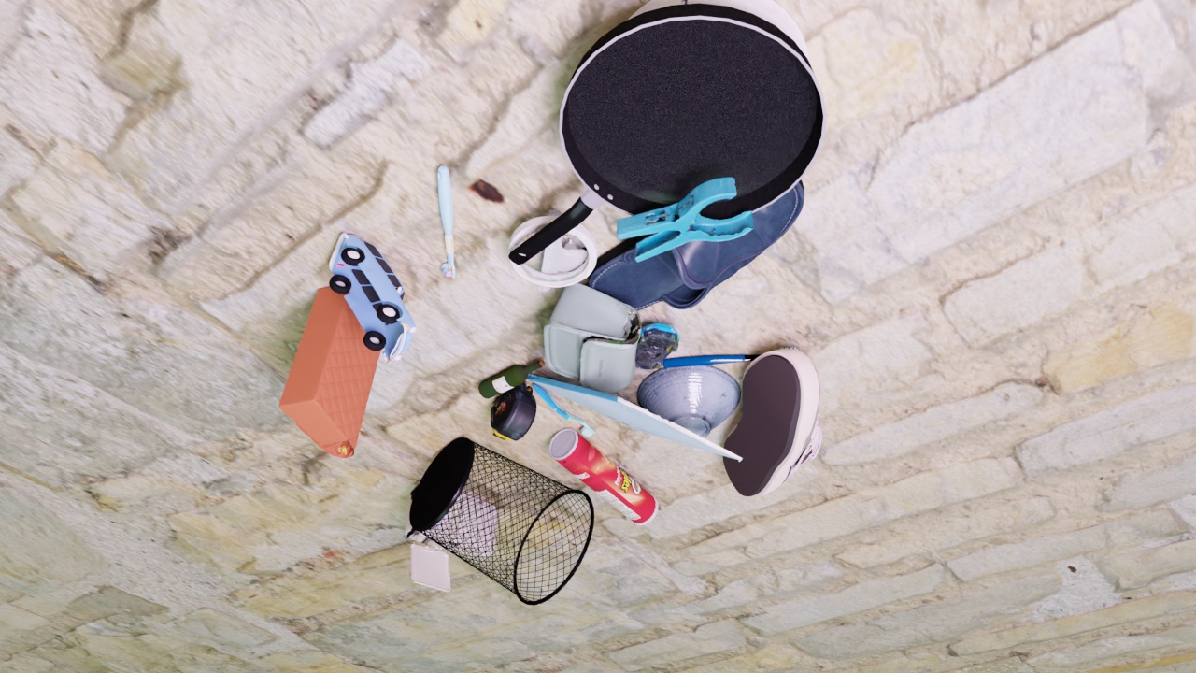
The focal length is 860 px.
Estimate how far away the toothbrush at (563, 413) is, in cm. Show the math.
Edge pixels: (532, 385), (592, 435)
Actual size across the view: about 10.6 cm
Apparent size = sqrt((592 - 532)^2 + (435 - 385)^2) = 78 px
Distance = focal length * actual size / apparent size = 860 * 10.6 / 78 = 116.9 cm
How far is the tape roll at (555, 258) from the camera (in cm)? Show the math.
Edge pixels: (510, 251), (597, 251)
Actual size across the view: about 9.2 cm
Apparent size = 597 - 510 = 87 px
Distance = focal length * actual size / apparent size = 860 * 9.2 / 87 = 90.9 cm
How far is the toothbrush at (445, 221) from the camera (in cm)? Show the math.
Edge pixels: (443, 165), (448, 278)
Actual size across the view: about 12.0 cm
Apparent size = sqrt((448 - 443)^2 + (278 - 165)^2) = 113 px
Distance = focal length * actual size / apparent size = 860 * 12.0 / 113 = 91.3 cm
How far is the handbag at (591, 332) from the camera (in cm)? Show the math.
Edge pixels: (544, 326), (635, 367)
Actual size across the view: about 11.3 cm
Apparent size = sqrt((635 - 544)^2 + (367 - 326)^2) = 100 px
Distance = focal length * actual size / apparent size = 860 * 11.3 / 100 = 97.2 cm
